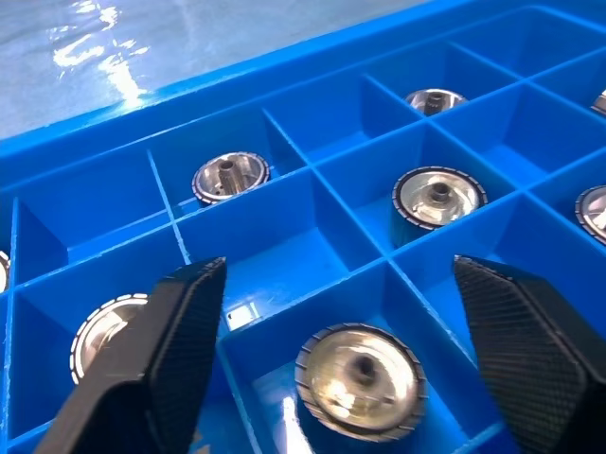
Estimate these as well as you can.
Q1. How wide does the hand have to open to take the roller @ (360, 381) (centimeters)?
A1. I'd estimate 3.8 centimeters.

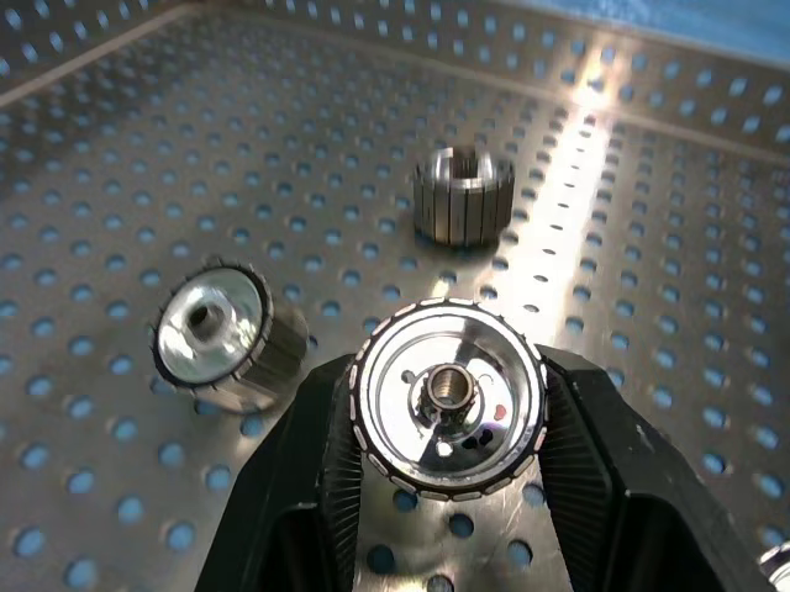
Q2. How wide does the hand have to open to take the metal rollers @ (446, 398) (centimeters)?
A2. I'd estimate 3.6 centimeters.

